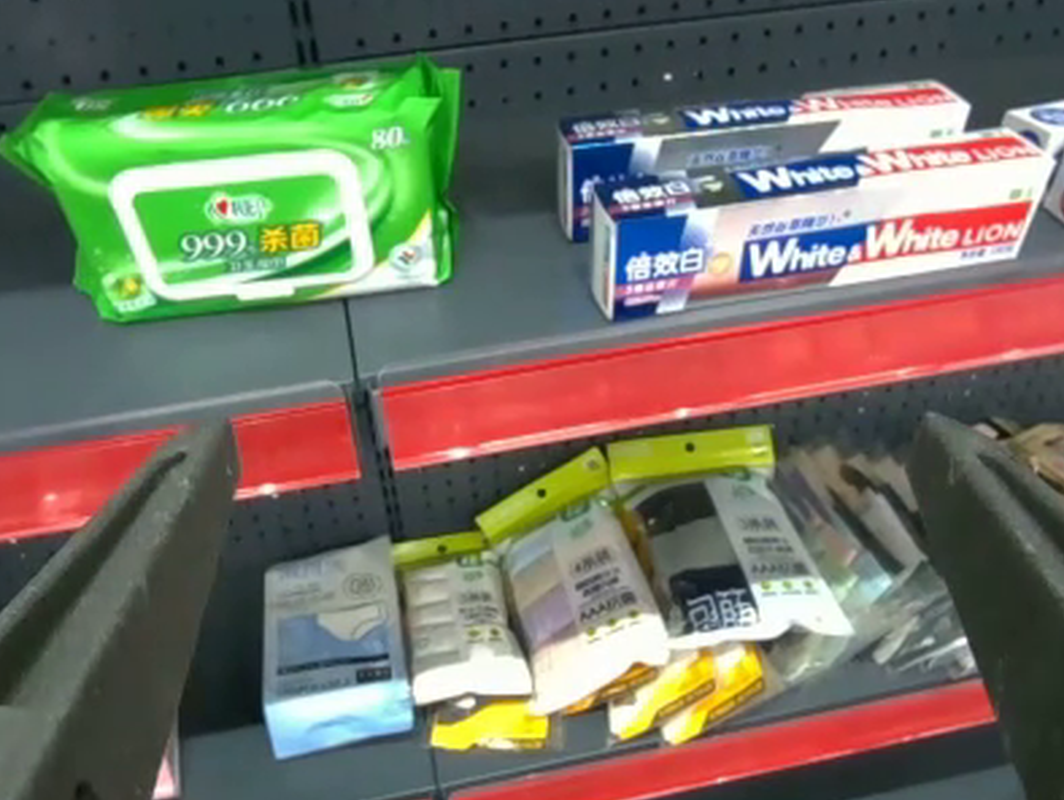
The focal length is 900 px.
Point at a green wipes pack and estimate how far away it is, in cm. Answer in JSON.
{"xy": [247, 185], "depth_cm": 41.6}
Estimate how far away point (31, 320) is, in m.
0.484
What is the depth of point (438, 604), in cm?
78.8
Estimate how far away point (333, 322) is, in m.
0.462
